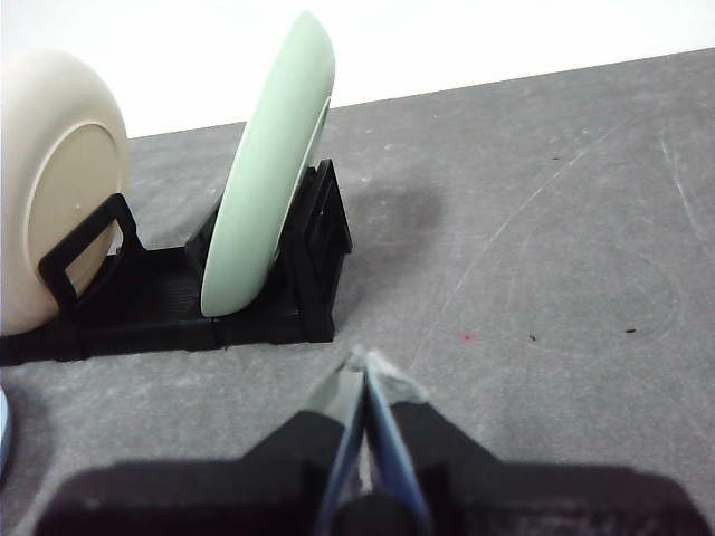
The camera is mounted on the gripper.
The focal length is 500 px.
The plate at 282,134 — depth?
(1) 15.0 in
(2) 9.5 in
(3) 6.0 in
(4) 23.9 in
(2)

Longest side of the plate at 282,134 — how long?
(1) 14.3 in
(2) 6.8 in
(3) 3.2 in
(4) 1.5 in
(2)

